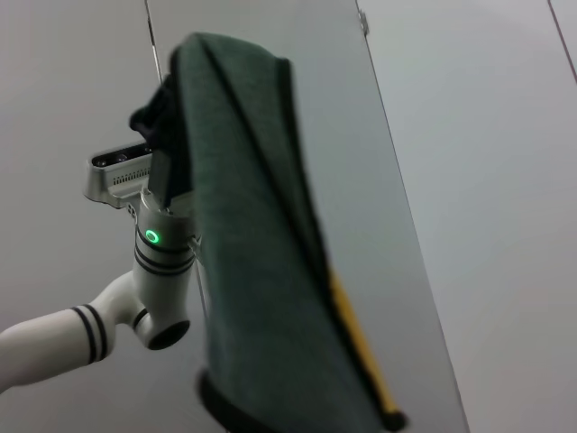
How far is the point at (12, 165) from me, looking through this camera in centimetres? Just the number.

76.7

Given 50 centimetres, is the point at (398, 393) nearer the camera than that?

nope

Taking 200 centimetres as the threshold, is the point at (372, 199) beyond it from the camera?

nope

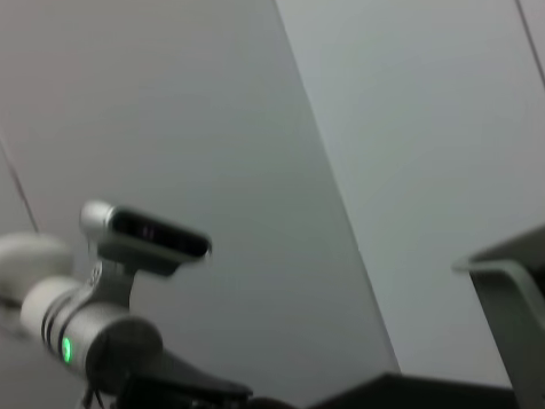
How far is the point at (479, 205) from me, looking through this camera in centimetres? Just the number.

77.3

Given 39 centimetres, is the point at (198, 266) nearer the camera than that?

nope

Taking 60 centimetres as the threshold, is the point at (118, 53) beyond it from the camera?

yep

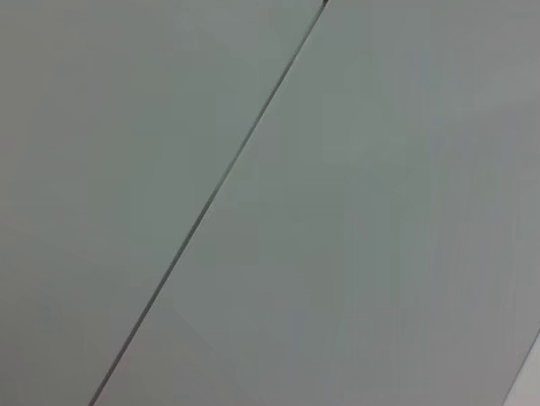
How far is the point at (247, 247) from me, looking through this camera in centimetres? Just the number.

81.1

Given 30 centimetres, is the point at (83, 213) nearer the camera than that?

nope

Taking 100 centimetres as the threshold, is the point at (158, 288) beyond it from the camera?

nope

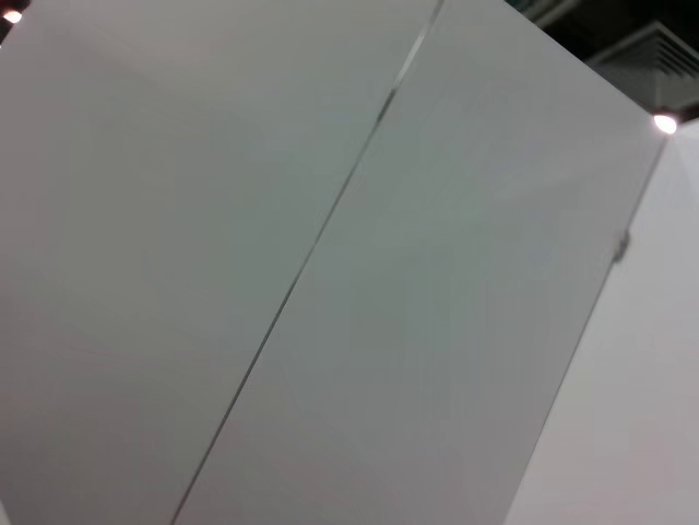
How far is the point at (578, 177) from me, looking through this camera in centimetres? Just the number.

95.9

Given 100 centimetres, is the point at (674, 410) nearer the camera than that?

yep

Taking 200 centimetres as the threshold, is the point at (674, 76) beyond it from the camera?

yep

